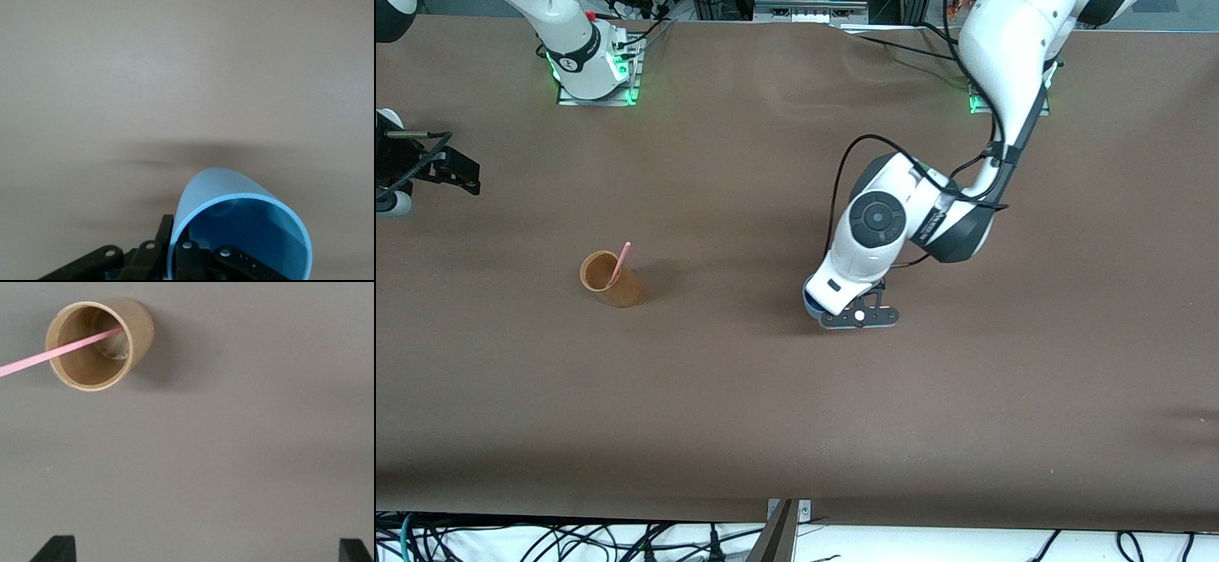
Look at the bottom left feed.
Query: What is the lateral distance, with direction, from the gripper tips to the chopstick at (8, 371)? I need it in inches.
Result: Just about 6.6 in to the left.
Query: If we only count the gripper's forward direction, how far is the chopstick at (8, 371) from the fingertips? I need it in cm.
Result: 18.8 cm ahead.
